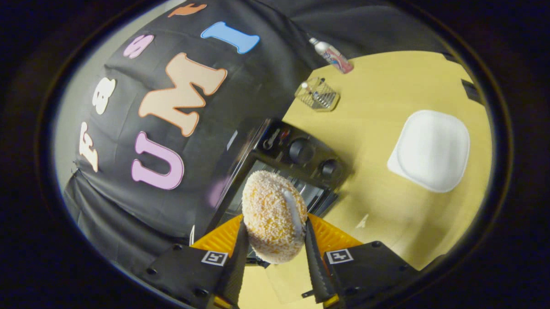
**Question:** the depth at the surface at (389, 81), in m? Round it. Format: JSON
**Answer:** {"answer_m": 0.26}

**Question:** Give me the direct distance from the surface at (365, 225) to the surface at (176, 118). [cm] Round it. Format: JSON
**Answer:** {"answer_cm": 75}

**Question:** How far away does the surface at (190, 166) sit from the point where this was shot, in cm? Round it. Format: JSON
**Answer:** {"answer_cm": 63}

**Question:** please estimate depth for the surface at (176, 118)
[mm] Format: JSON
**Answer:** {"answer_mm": 534}

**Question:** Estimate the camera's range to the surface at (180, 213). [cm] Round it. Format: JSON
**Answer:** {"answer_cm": 68}

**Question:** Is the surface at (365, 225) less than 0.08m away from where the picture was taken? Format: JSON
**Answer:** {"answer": false}

